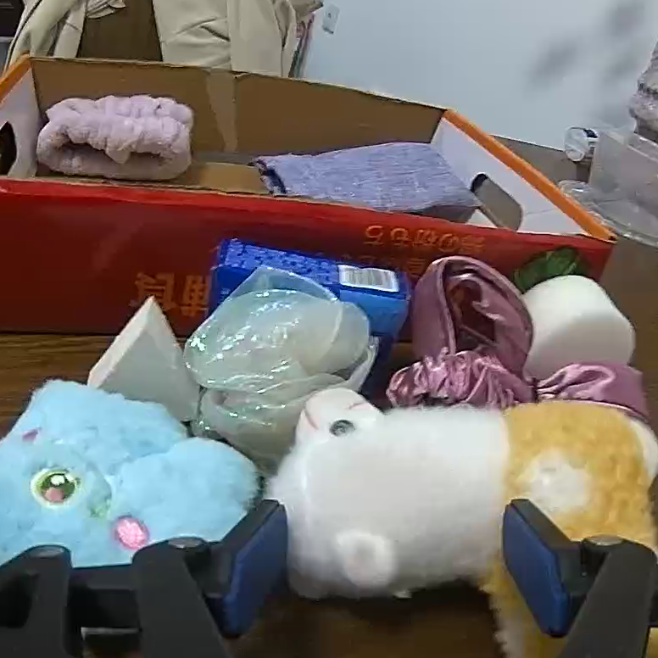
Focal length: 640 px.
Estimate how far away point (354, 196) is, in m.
0.403
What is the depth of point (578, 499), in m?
0.160
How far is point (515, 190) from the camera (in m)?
0.405
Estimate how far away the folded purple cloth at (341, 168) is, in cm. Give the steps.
Actual size ≈ 14.9 cm
Edges: (258, 158), (468, 185)
Apparent size = √((468 − 258)² + (185 − 158)²) = 212 px
Depth = focal length × actual size ÷ apparent size = 640 × 14.9 ÷ 212 = 45.0 cm
